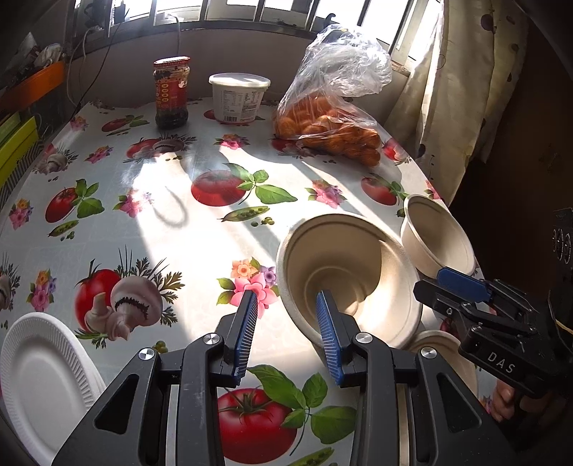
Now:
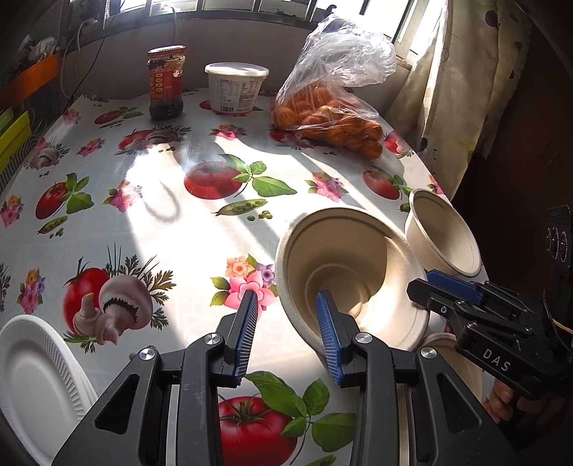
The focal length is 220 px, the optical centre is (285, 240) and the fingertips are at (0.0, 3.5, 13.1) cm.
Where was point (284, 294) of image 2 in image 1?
[285, 294]
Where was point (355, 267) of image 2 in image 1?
[352, 269]
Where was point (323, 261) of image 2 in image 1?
[321, 263]
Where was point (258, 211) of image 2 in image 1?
[260, 217]
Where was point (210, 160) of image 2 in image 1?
[215, 169]
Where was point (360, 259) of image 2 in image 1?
[356, 261]
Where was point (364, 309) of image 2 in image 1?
[360, 308]
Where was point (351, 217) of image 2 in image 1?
[348, 222]
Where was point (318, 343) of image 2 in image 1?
[317, 338]
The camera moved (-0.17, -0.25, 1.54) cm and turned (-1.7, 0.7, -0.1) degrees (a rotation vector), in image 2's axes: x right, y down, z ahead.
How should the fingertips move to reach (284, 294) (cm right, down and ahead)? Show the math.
Same point in image 1: (285, 294)
Lens distortion: small
Corrected for the turn = (285, 294) rotated by (1.7, -0.7, 0.1) degrees = (282, 287)
Disparity in y = 287 − 294 = -7 px, too small to triangulate
Estimated depth ≈ 12.4 cm
Right of the camera = (x − centre x) × depth ÷ focal length = (284 − 285) × 12.4 ÷ 220 = -0.1 cm
Down from the camera = (y − centre y) × depth ÷ focal length = (294 − 240) × 12.4 ÷ 220 = 3.0 cm
Offset = (right, down, depth) − fingertips = (-0.1, 3.0, 12.4) − (0.0, 3.5, 13.1) = (-0.1, -0.5, -0.7) cm
Between the fingers? yes
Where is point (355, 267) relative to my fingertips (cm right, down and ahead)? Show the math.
Same point in image 1: (352, 269)
Lens distortion: small
Corrected for the turn = (352, 269) rotated by (1.7, -0.7, 0.1) degrees = (349, 262)
Disparity in x = 349 − 355 = -6 px, too small to triangulate
Estimated depth ≈ 20.0 cm
Right of the camera ≈ 6.7 cm
Down from the camera ≈ 2.6 cm
Offset = (right, down, depth) − fingertips = (6.7, 2.6, 20.0) − (0.0, 3.5, 13.1) = (6.7, -0.9, 6.9) cm
Between the fingers? no
